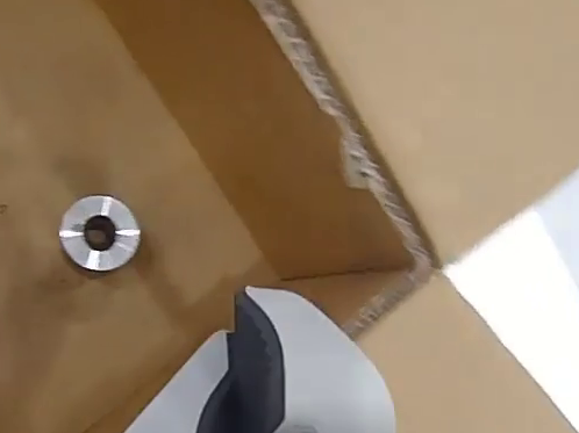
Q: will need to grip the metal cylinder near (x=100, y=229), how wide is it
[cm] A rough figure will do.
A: About 5 cm
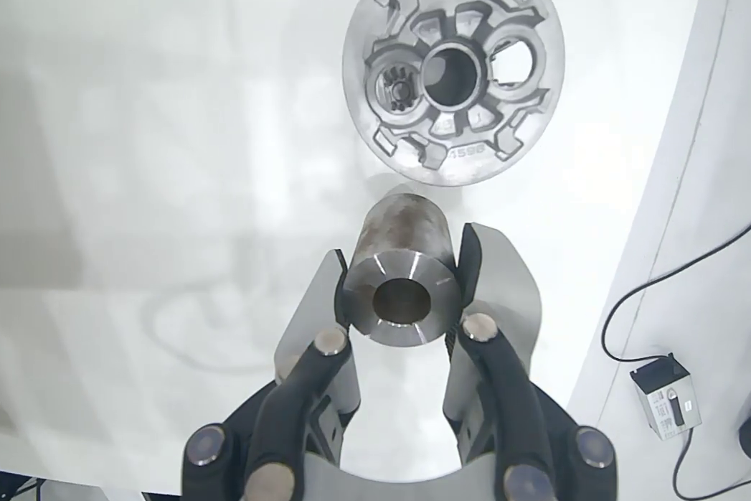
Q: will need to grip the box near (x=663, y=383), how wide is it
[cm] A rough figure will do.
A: About 14 cm
